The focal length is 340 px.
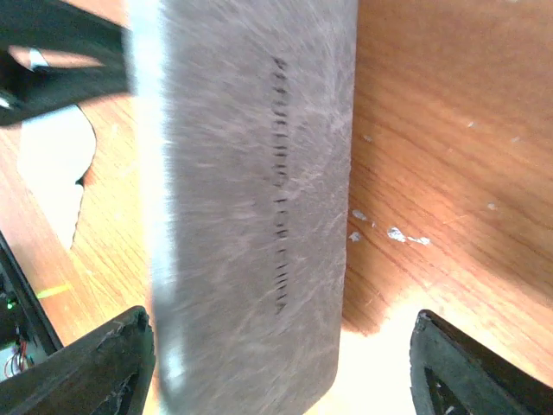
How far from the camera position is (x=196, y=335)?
0.264ft

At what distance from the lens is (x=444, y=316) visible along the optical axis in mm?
118

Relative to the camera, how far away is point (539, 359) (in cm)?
10.3

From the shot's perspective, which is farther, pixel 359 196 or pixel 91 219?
pixel 91 219

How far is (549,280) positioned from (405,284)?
0.141 ft

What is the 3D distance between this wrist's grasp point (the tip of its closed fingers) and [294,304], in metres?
0.012

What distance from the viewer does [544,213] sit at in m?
0.097

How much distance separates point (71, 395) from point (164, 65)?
0.064m

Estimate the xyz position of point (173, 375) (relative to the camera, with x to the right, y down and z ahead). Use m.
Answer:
(-0.024, 0.039, 0.078)

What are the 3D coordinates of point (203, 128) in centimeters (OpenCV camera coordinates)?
(-1.5, -1.6, 7.2)

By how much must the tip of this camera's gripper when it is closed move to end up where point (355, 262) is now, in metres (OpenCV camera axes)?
(0.031, -0.010, 0.041)

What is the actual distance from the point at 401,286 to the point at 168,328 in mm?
88

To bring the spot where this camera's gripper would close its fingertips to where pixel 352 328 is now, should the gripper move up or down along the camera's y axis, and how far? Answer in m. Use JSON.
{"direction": "down", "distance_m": 0.019}

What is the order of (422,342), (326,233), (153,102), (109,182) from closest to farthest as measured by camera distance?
(153,102) < (422,342) < (326,233) < (109,182)

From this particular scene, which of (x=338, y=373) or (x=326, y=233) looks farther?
(x=338, y=373)

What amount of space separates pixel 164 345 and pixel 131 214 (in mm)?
182

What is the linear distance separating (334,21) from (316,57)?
0.050 feet

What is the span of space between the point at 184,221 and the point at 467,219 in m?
0.090

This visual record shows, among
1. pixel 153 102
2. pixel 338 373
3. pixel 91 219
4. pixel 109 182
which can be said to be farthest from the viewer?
pixel 91 219

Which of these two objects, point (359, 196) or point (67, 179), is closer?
point (359, 196)

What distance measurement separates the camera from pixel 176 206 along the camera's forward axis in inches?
2.71

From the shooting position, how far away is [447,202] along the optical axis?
0.113 metres

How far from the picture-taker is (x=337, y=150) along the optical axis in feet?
0.376

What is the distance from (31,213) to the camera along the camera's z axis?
0.368 m

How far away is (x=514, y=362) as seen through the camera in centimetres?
10.7

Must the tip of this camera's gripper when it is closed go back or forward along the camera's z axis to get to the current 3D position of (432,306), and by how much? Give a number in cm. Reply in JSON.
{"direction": "forward", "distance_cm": 2.5}

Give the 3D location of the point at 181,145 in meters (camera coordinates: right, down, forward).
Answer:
(-0.019, -0.012, 0.068)
